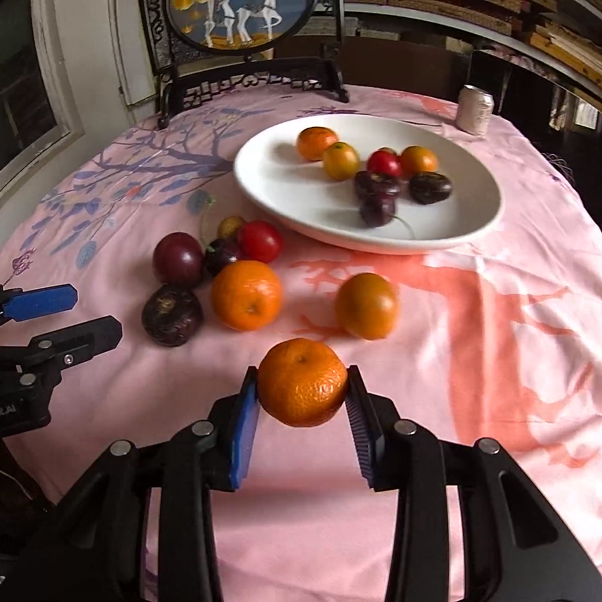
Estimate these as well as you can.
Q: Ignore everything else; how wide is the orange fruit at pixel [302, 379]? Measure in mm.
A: around 34 mm
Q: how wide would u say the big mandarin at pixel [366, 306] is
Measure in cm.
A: around 3.5 cm
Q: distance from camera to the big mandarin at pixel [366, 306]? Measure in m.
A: around 0.146 m
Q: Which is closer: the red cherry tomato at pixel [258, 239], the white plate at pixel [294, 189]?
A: the red cherry tomato
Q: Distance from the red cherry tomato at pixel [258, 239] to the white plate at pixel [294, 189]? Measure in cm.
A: around 8.8 cm
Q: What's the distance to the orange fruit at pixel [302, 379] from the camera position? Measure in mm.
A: around 103 mm
